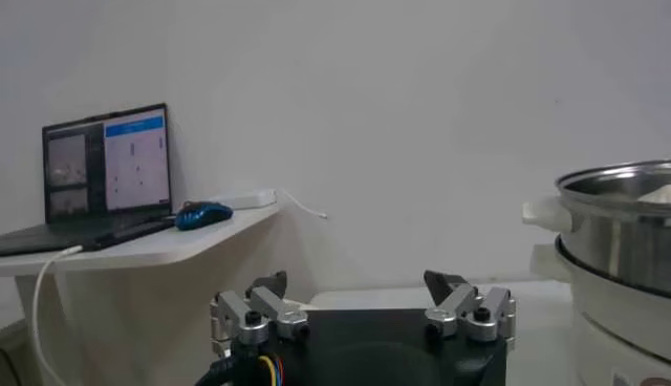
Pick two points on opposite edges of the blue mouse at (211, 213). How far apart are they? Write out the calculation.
Real size ≈ 8.4 cm
Endpoints: (175, 217), (232, 212)
Apparent size = √((232 − 175)² + (217 − 212)²) = 57 px
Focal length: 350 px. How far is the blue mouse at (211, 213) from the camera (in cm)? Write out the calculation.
Distance = focal length × real size ÷ apparent size = 350 × 8.4 ÷ 57 = 51.6 cm
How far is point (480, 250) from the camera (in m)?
0.66
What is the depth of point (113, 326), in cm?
87.6
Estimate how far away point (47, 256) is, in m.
0.47
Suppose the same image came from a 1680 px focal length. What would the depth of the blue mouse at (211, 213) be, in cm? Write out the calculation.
Distance = focal length × real size ÷ apparent size = 1680 × 8.4 ÷ 57 = 247.6 cm
